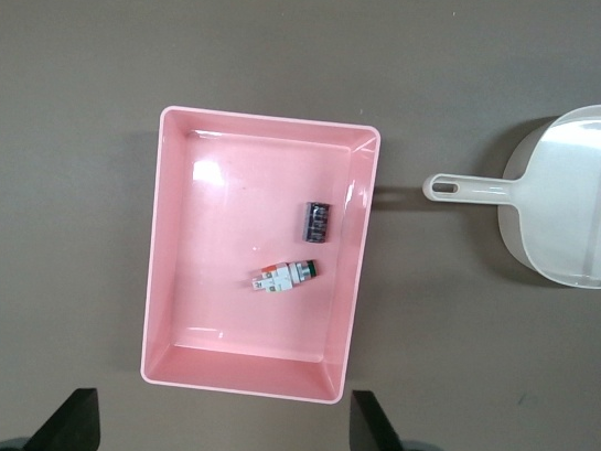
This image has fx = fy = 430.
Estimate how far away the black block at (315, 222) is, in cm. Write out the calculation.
Physical size ≈ 5.0 cm
Opposite edges: (314, 241), (318, 203)
Apparent size = √((318 - 314)² + (241 - 203)²) = 38 px
Depth = focal length × physical size / apparent size = 430 × 5.0 / 38 = 56.6 cm
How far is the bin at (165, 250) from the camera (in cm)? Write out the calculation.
Physical size ≈ 24.3 cm
Opposite edges: (151, 244), (361, 266)
Apparent size = √((361 - 151)² + (266 - 244)²) = 211 px
Depth = focal length × physical size / apparent size = 430 × 24.3 / 211 = 49.5 cm
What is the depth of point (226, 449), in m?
0.623
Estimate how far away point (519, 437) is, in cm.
61.2
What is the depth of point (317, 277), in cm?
58.7
